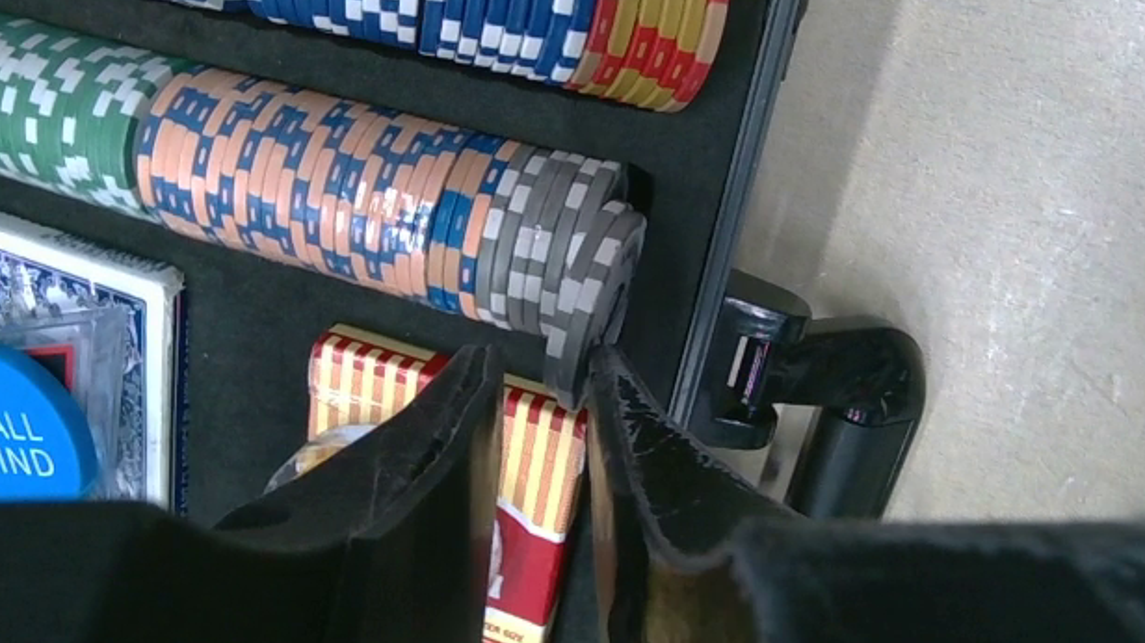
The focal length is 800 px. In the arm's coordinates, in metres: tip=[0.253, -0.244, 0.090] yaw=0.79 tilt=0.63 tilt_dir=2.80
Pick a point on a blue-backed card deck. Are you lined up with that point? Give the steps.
Blue-backed card deck: at (30, 268)
Spot straight below the gripper: (556, 349)
Error right in the image ≈ -0.141 m
Error up in the image ≈ 0.000 m
Image right, in the arm's axes = (cos(yaw), sin(yaw)) = (cos(0.79), sin(0.79)) = (0.704, 0.710)
Image up, in the arm's axes = (-sin(yaw), cos(yaw)) = (-0.710, 0.704)
Move = error right · image right + error up · image up = -0.141 · (0.704, 0.710) + 0.000 · (-0.710, 0.704) = (-0.099, -0.100) m
Target = tip + move = (0.253, -0.244) + (-0.099, -0.100) = (0.154, -0.344) m
Distance to move = √((-0.099)² + (-0.100)²) = 0.141 m
Lined up (within 0.02 m)? 0.141 ≥ 0.02, so no
